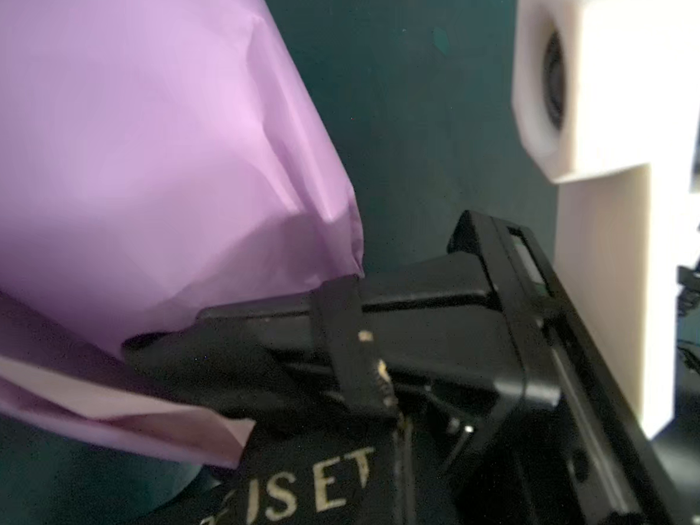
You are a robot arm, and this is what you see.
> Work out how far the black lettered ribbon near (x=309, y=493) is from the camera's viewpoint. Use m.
0.094
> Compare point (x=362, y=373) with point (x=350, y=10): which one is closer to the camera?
point (x=362, y=373)
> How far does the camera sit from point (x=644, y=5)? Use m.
0.054
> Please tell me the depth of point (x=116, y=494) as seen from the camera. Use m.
0.156
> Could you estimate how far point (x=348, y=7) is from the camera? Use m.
0.198
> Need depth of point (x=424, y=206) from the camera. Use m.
0.209
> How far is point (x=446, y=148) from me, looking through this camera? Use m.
0.217
